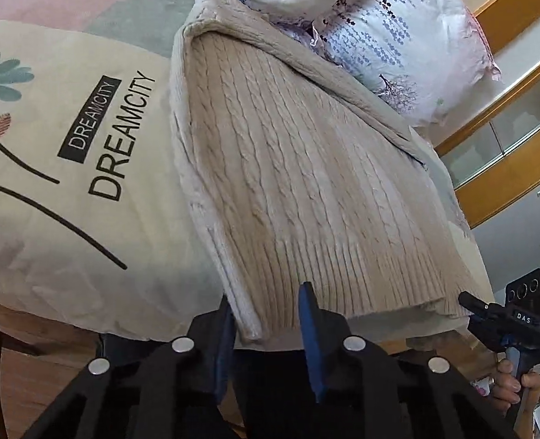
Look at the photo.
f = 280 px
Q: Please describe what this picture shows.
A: The picture shows a ribbed knitted textile lying over the edge of a bed with a printed sheet, with gripper fingers in the foreground and part of a person's hand beside another gripper at the right.
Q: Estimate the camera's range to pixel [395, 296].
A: Roughly 19.0 cm.
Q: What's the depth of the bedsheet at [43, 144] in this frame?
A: It's about 9.4 cm away.
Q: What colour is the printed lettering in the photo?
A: The printed lettering is black.
